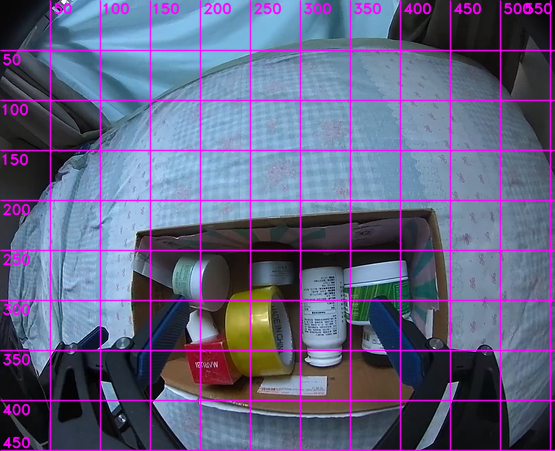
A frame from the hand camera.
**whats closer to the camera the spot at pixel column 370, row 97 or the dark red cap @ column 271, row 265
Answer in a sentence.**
The dark red cap @ column 271, row 265 sits closer.

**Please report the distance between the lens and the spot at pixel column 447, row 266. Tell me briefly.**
Around 20.7 centimetres.

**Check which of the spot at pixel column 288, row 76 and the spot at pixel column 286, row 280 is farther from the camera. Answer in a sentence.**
The more distant is the spot at pixel column 288, row 76.

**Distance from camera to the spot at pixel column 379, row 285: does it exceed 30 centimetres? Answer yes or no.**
No.

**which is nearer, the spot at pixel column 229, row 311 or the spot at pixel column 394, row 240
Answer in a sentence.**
The spot at pixel column 229, row 311 is nearer the lens.

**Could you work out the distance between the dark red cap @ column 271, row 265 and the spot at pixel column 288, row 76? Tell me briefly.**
Best guess: 37.5 centimetres.

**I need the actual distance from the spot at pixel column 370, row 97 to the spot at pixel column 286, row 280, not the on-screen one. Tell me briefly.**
Close to 33.3 centimetres.

